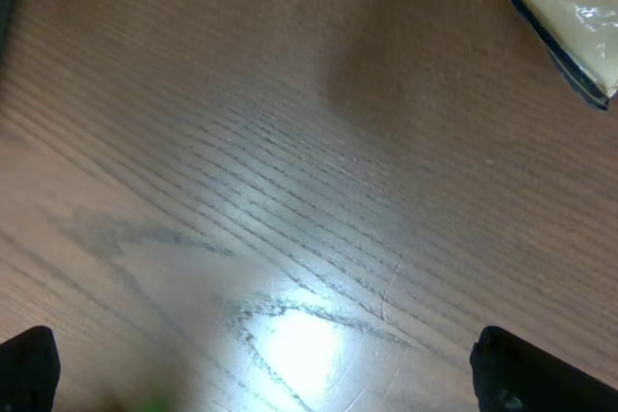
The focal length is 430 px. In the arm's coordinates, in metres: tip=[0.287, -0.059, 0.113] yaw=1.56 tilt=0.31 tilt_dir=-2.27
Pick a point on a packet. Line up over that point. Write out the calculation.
Packet: at (598, 8)
Spot straight below the gripper: (319, 205)
Gap right in the image ~ 0.087 m
Gap up in the image ~ 0.082 m
Image right, in the arm's axes = (cos(yaw), sin(yaw)) = (cos(1.56), sin(1.56)) = (0.011, 1.000)
Image up, in the arm's axes = (-sin(yaw), cos(yaw)) = (-1.000, 0.011)
Move = gap right * image right + gap up * image up = 0.087 * (0.011, 1.000) + 0.082 * (-1.000, 0.011) = (-0.081, 0.088) m
New position = tip + move = (0.287, -0.059) + (-0.081, 0.088) = (0.206, 0.029) m
Length of the move = sqrt((-0.081)**2 + 0.088**2) = 0.120 m
Lined up to begin with (within 0.02 m)? 0.120 >= 0.02, so no
